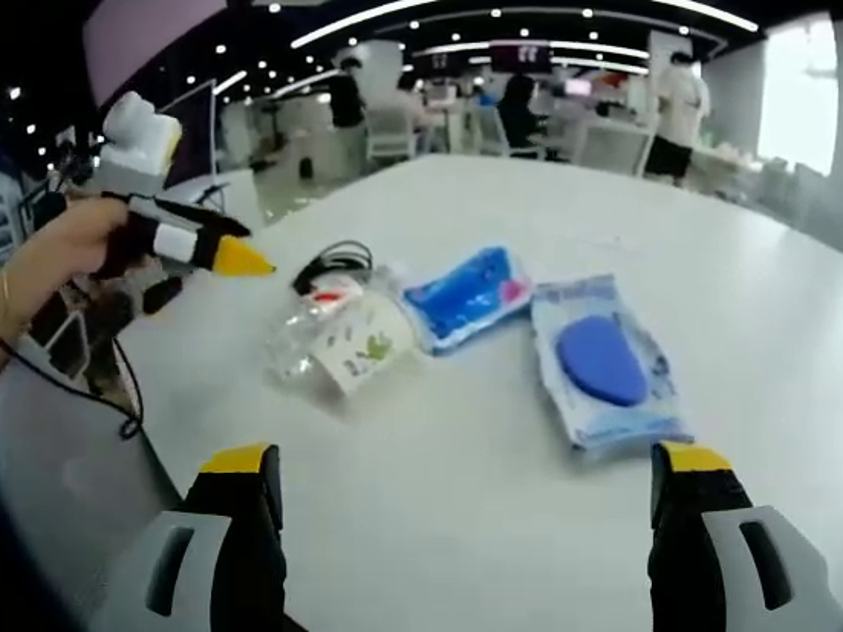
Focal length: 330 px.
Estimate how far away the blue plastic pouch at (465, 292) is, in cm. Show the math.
Actual span ≈ 6.9 cm
Opposite edges: (453, 269), (485, 329)
Span in pixels = √((485 − 453)² + (329 − 269)²) = 68 px
Depth = focal length × actual span / span in pixels = 330 × 6.9 / 68 = 33.5 cm
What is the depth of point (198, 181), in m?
0.48
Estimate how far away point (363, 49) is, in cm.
385.8
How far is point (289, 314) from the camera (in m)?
0.35
